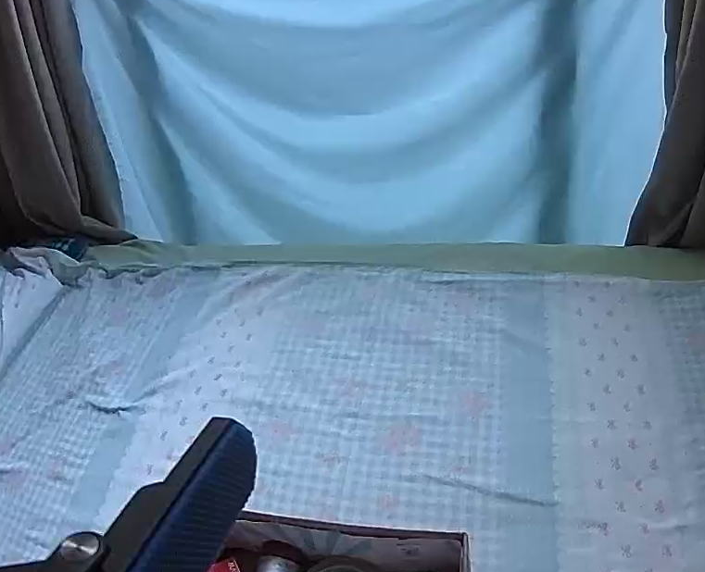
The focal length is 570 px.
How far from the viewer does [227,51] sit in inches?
42.89

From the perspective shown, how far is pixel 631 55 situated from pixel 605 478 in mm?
760

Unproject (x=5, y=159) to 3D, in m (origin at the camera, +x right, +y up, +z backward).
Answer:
(-0.818, 0.269, -1.108)

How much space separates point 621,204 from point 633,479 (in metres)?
0.703

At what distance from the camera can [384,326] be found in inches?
33.99

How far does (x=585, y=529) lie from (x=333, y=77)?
90.8 cm

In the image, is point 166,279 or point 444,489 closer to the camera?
point 444,489

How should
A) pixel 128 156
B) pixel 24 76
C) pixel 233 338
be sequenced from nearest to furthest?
pixel 233 338
pixel 24 76
pixel 128 156

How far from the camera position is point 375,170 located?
46.41 inches

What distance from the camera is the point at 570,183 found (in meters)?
1.101

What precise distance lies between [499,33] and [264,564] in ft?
3.027

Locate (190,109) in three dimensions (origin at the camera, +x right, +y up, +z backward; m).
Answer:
(-0.377, 0.383, -1.199)

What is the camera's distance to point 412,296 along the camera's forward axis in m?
0.900

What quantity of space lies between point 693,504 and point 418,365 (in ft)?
1.354

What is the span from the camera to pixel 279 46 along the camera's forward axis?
1057 mm

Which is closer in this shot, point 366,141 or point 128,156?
point 366,141

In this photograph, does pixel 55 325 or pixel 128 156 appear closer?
pixel 55 325

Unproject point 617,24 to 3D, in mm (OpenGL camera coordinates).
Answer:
(460, 480, -869)

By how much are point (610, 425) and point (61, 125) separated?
1.230 metres

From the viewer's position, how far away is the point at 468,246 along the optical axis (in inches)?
38.33

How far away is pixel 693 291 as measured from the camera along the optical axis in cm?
77.9

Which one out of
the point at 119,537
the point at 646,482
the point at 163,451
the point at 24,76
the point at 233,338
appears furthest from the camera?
the point at 24,76

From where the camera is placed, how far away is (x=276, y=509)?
0.655m
